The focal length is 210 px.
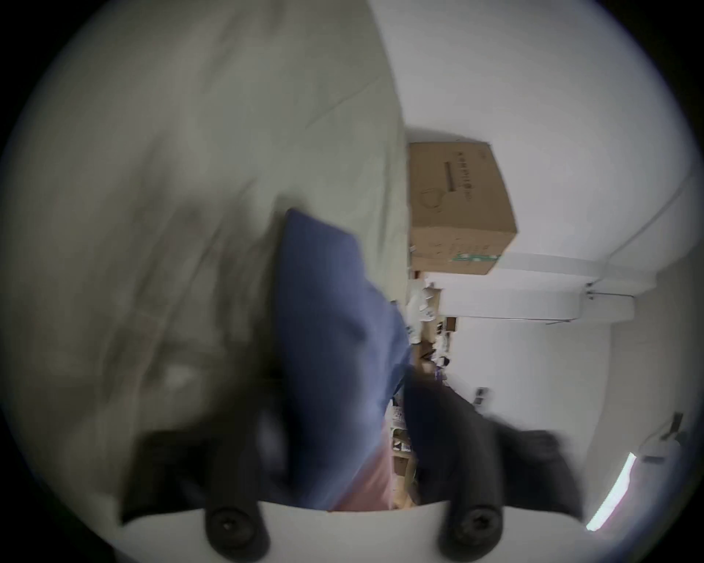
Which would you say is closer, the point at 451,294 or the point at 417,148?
the point at 417,148

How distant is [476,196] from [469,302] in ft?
7.929

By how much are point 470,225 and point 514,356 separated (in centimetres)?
313.9

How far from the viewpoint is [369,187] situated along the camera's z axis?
0.731ft

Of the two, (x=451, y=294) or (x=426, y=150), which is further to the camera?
(x=451, y=294)

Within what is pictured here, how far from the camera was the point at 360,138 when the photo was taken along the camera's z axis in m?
0.177

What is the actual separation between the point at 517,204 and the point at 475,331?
7.452 feet

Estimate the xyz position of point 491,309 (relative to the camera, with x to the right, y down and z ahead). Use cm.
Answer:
(207.3, 40.9, 266.0)

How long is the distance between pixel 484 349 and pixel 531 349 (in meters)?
0.906

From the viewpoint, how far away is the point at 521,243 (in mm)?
1653

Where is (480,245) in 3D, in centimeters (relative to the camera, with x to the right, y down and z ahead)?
(58.7, -17.2, 82.8)

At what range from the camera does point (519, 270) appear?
6.942 ft

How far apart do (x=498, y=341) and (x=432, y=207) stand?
9.876 feet

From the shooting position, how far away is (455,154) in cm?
88.9

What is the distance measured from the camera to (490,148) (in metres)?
0.848

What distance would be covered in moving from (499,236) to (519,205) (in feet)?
2.960

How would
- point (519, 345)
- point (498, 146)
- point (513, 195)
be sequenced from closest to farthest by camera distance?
point (498, 146) < point (513, 195) < point (519, 345)

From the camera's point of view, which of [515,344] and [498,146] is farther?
[515,344]

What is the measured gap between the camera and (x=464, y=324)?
9.673 ft

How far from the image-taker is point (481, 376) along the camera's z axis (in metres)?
2.669

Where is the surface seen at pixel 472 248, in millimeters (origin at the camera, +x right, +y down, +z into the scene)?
(564, -160, 872)

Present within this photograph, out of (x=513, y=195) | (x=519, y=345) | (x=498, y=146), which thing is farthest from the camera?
(x=519, y=345)

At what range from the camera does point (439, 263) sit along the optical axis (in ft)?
3.608
